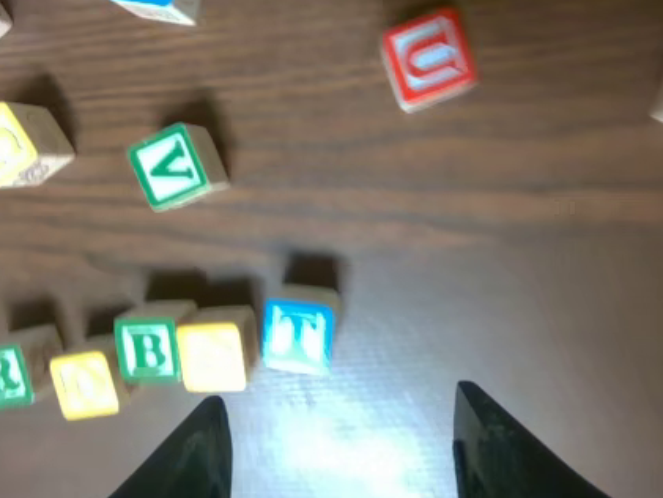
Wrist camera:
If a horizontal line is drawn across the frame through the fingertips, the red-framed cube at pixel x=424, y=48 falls above it.
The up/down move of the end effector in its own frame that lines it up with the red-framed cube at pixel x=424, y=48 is 5.8cm up.
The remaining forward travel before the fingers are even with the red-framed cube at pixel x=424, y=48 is 14.5cm.
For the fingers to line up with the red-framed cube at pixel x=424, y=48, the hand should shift 3.8cm right.
